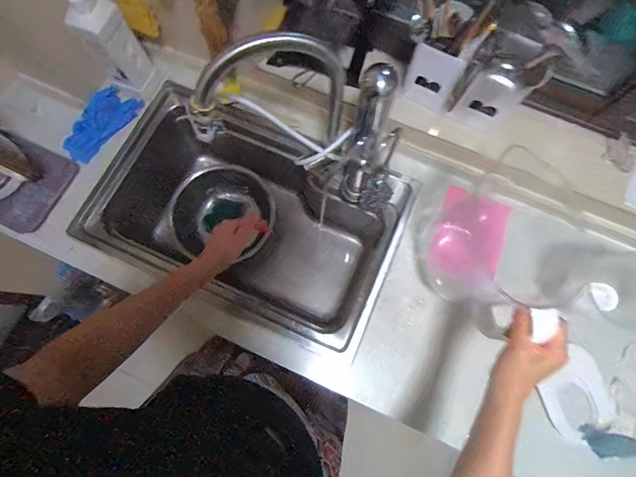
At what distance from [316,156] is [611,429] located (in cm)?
80.2

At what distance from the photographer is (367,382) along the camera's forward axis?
665mm

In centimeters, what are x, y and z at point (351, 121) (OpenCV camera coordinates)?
(6.7, -23.0, 65.8)

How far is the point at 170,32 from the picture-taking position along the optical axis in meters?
0.780

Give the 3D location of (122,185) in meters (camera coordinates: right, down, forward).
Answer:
(-0.451, -0.122, 0.775)

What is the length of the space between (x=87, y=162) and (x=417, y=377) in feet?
2.806

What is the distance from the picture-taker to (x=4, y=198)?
685 mm

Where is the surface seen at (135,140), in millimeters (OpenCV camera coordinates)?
(-424, -227, 779)

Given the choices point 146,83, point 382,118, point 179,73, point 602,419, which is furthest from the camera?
point 179,73

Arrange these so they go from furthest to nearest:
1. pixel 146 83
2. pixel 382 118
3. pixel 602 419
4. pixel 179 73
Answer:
pixel 179 73 → pixel 146 83 → pixel 602 419 → pixel 382 118

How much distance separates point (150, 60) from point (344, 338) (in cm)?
78.9

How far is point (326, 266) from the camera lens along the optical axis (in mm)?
944

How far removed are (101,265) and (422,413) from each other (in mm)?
776

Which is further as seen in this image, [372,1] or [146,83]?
[146,83]

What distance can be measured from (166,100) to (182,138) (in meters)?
0.094

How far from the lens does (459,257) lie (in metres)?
0.694

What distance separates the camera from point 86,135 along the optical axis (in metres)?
0.742

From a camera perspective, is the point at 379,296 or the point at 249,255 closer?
the point at 379,296

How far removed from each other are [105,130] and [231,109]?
0.285 m

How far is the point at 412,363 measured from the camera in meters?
0.673

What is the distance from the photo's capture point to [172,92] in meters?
0.798

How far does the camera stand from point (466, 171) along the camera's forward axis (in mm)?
737
